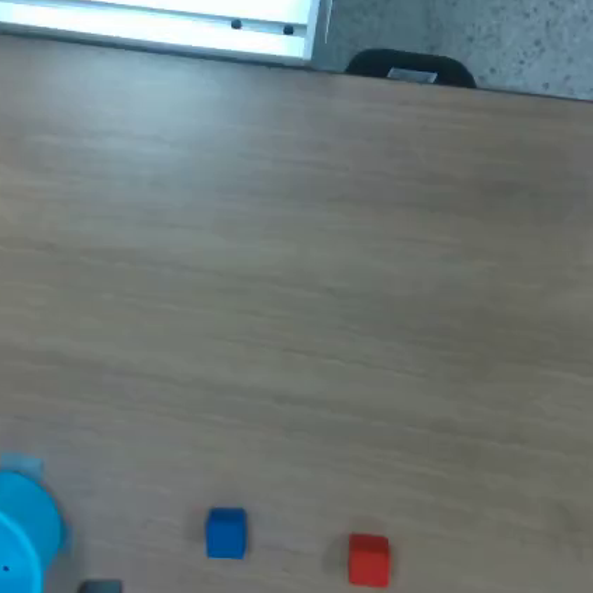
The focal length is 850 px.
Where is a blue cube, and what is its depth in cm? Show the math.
Pixel: (227, 522)
Endpoints: (225, 508), (225, 558)
Apparent span = 558 − 508 = 50 px
Real span ≈ 3.4 cm
Distance from the camera = focal length × real span / apparent span = 850 × 3.4 / 50 = 57.8 cm
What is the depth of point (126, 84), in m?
0.560
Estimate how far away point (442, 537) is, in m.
0.590
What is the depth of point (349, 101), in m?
0.541
